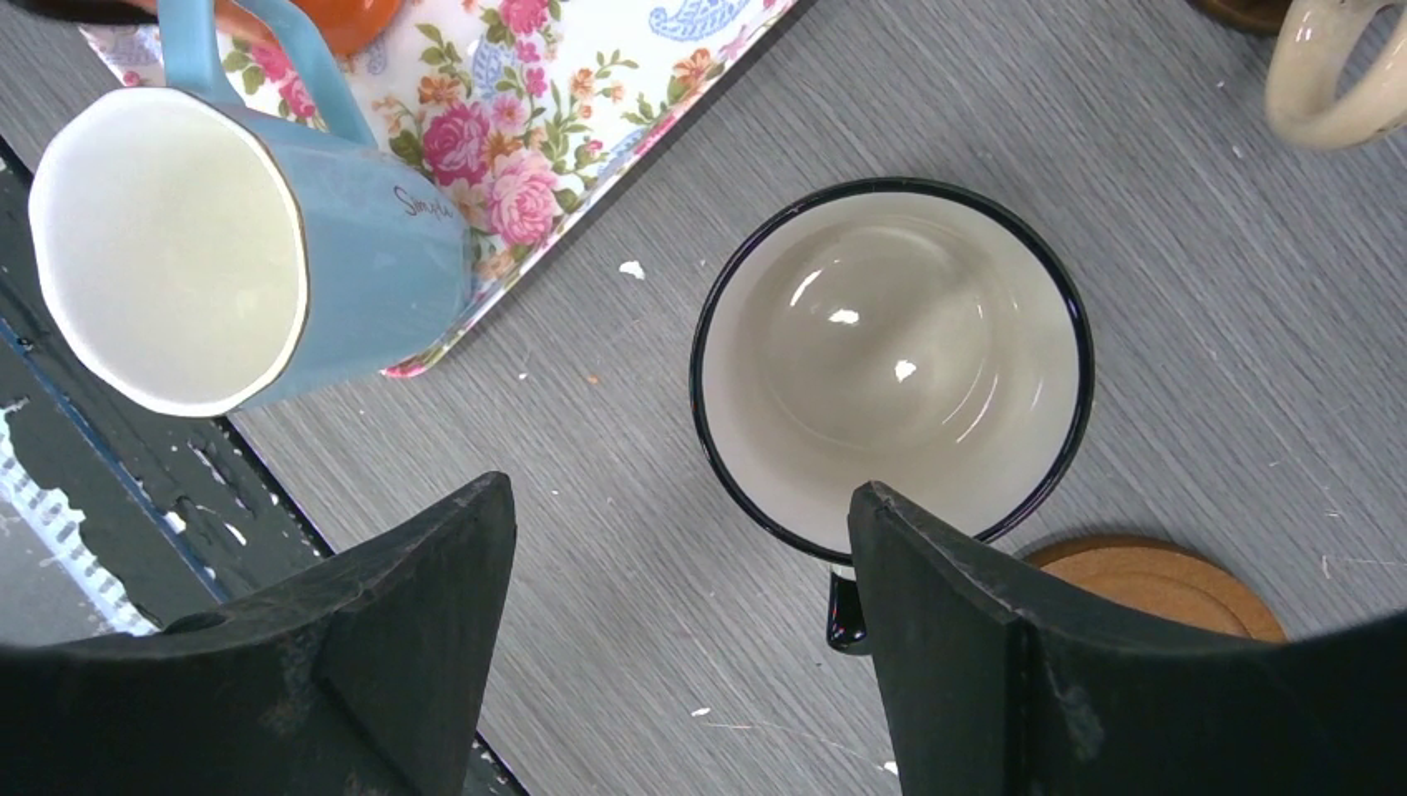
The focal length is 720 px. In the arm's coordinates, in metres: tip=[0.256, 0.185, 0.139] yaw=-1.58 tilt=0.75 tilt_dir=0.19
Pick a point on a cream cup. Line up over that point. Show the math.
Cream cup: at (895, 367)
Going straight down, the gripper lands at: (700, 468)
Error right in the picture ≈ 0.053 m
Error up in the picture ≈ 0.017 m
Picture right, in the arm's axes = (cos(yaw), sin(yaw)) = (cos(-1.58), sin(-1.58)) = (-0.009, -1.000)
Picture up, in the arm's axes = (-sin(yaw), cos(yaw)) = (1.000, -0.009)
Move = error right · picture right + error up · picture up = 0.053 · (-0.009, -1.000) + 0.017 · (1.000, -0.009) = (0.017, -0.053) m
New position = tip + move = (0.256, 0.185) + (0.017, -0.053) = (0.273, 0.132) m
Distance to move = √(0.017² + (-0.053)²) = 0.056 m
Lined up before the move (within 0.02 m)? 0.056 ≥ 0.02, so no
